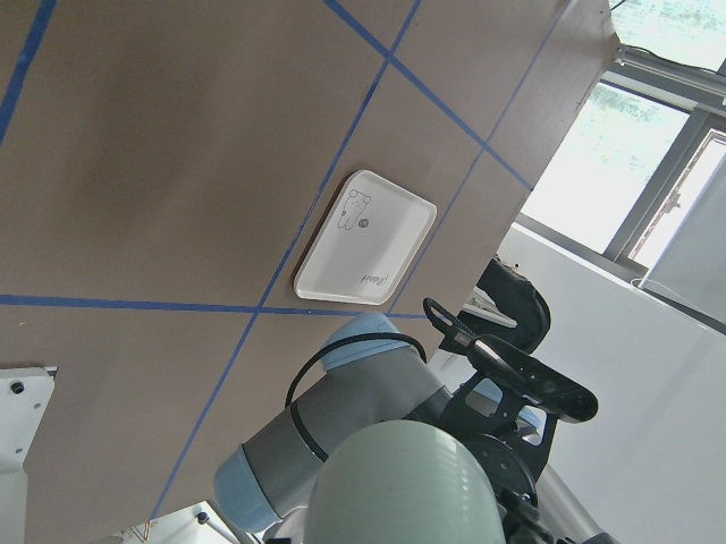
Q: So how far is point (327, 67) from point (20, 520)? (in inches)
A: Around 24.6 in.
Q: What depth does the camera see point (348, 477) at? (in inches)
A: 9.6 in.
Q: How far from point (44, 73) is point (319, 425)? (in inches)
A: They're about 14.4 in apart.
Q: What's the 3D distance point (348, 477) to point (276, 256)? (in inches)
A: I'd say 20.6 in.
